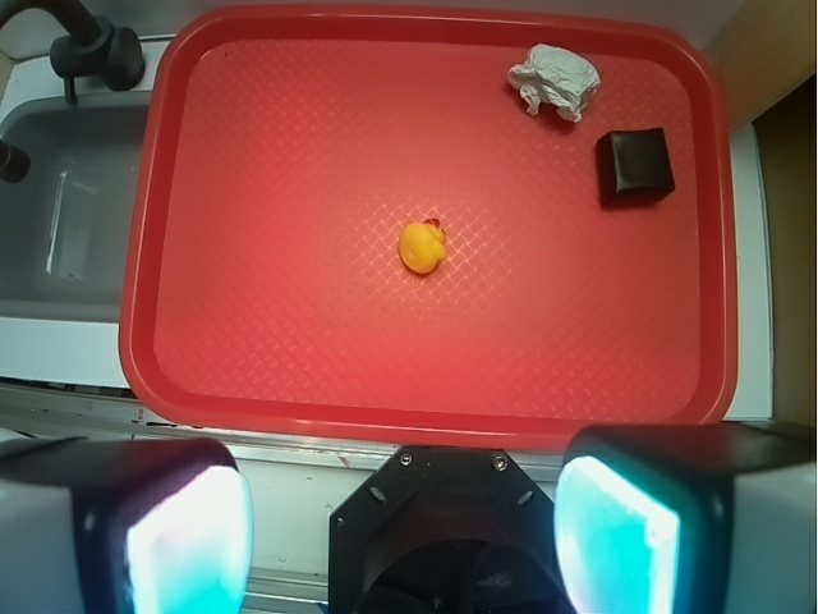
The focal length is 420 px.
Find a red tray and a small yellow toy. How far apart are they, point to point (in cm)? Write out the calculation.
Red tray: pixel (192, 346), depth ≈ 31.9 cm
Small yellow toy: pixel (423, 247), depth ≈ 30.8 cm
Offset across the image ≈ 19.0 cm
Depth offset = 31.9 - 30.8 = 1.1 cm
Distance = √(offset across the image² + depth offset²) = √(19.0² + 1.1²) = 19.0 cm
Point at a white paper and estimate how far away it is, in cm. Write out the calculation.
Position in the image: (555, 81)
Edge pixels: (516, 64), (587, 102)
Span in the image = √((587 - 516)² + (102 - 64)²) = 81 px
Real span ≈ 6.2 cm
Distance = focal length × real span / span in the image = 420 × 6.2 / 81 = 32.1 cm
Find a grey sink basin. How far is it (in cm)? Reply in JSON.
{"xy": [64, 218], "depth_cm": 35.6}
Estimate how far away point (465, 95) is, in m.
0.334
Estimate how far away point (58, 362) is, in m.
0.341
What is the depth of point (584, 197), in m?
0.325
